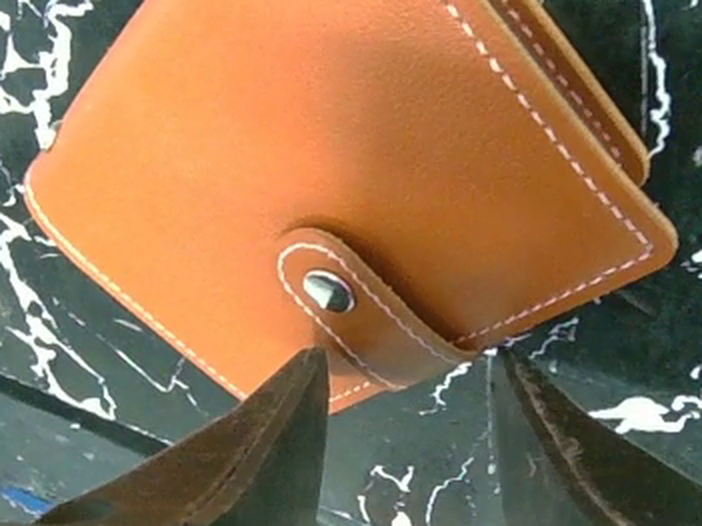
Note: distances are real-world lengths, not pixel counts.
spatial distance the spot at <177, 243> to the spot at <307, 399>	4.5 cm
the spot at <307, 399> depth from viewpoint	12.0 cm
farther from lens, the spot at <661, 75> or the spot at <177, 243>	the spot at <177, 243>
the spot at <13, 493> distance from lens	31.6 cm
the spot at <389, 153> depth value	11.7 cm
